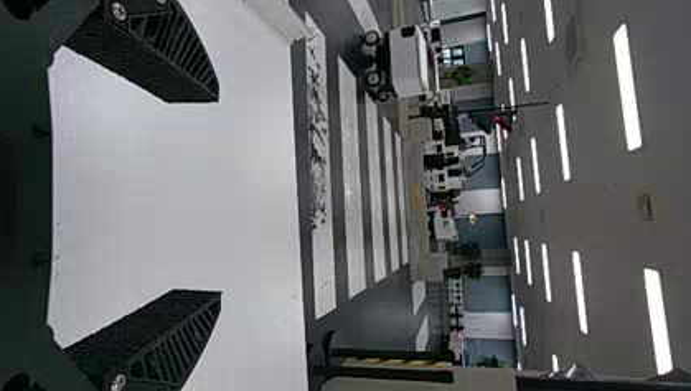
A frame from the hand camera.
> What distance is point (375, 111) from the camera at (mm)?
4697 millimetres.
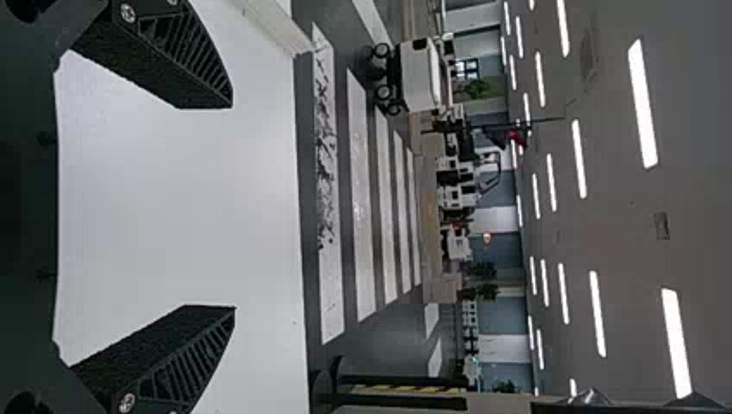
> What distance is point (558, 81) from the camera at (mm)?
6828 millimetres.
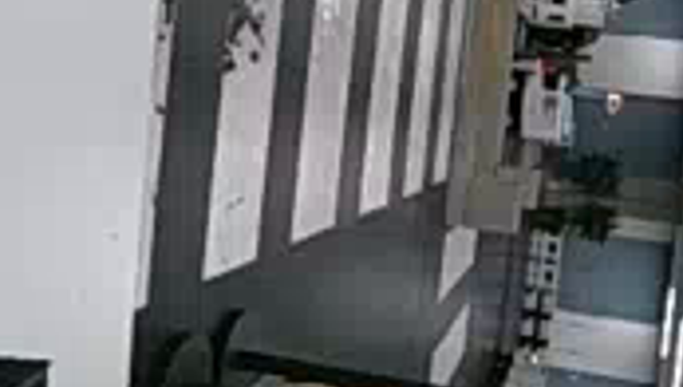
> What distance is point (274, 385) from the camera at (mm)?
3145 millimetres.
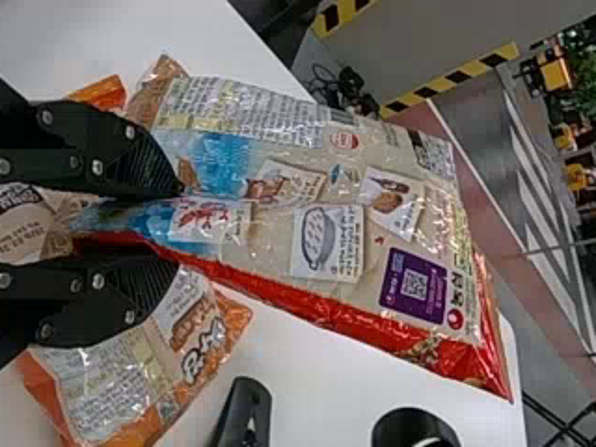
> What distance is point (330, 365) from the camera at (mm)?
478 millimetres.
